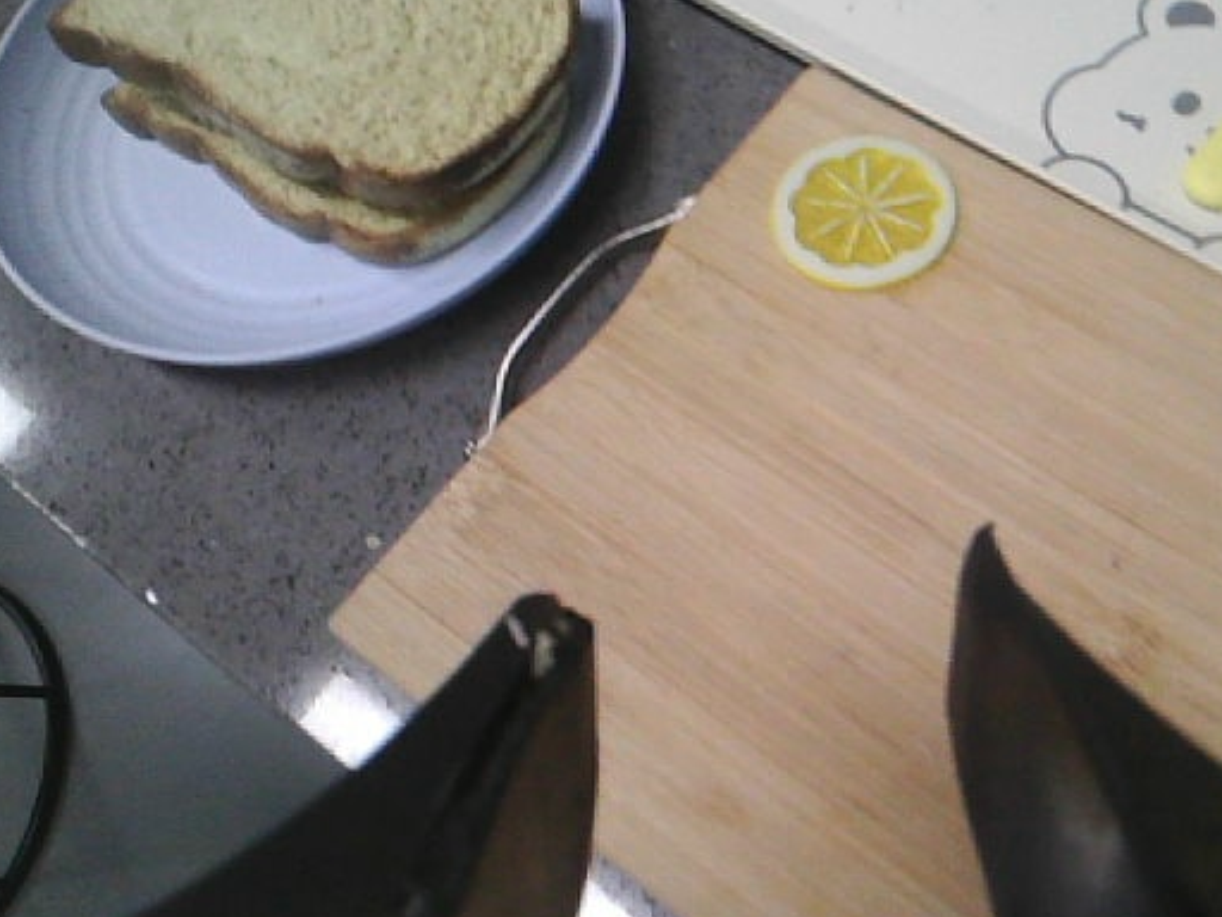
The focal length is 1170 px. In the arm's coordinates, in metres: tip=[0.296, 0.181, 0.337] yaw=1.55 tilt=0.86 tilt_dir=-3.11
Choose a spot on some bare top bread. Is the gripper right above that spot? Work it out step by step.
Bare top bread: at (363, 25)
Spot straight below the gripper: (824, 867)
Offset right in the picture ≈ -0.134 m
Offset up in the picture ≈ 0.243 m
Picture right, in the arm's axes = (cos(yaw), sin(yaw)) = (cos(1.55), sin(1.55)) = (0.021, 1.000)
Picture up, in the arm's axes = (-sin(yaw), cos(yaw)) = (-1.000, 0.021)
Move = offset right * picture right + offset up * picture up = -0.134 * (0.021, 1.000) + 0.243 * (-1.000, 0.021) = (-0.246, -0.129) m
Goal = tip + move = (0.296, 0.181) + (-0.246, -0.129) = (0.050, 0.052) m
Distance to move = sqrt((-0.246)^2 + (-0.129)^2) = 0.278 m
Lined up (within 0.02 m)? 0.278 >= 0.02, so no
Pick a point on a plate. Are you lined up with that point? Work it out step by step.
Plate: at (120, 235)
Spot straight below the gripper: (824, 867)
Offset right in the picture ≈ -0.236 m
Offset up in the picture ≈ 0.208 m
Picture right, in the arm's axes = (cos(yaw), sin(yaw)) = (cos(1.55), sin(1.55)) = (0.021, 1.000)
Picture up, in the arm's axes = (-sin(yaw), cos(yaw)) = (-1.000, 0.021)
Move = offset right * picture right + offset up * picture up = -0.236 * (0.021, 1.000) + 0.208 * (-1.000, 0.021) = (-0.213, -0.232) m
Goal = tip + move = (0.296, 0.181) + (-0.213, -0.232) = (0.083, -0.051) m
Distance to move = sqrt((-0.213)^2 + (-0.232)^2) = 0.315 m
Lined up (within 0.02 m)? 0.315 >= 0.02, so no
